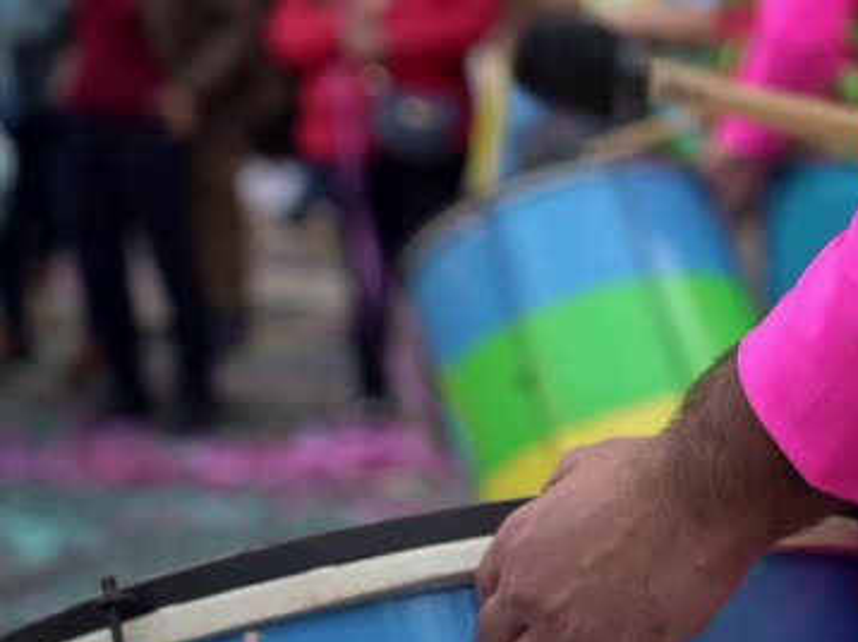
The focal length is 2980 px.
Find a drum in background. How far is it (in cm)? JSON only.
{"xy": [571, 315], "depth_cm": 419.8}
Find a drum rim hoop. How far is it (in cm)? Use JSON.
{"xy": [506, 195], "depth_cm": 428.9}
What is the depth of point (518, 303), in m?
4.257
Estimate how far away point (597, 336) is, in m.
4.166
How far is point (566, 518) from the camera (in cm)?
244.8
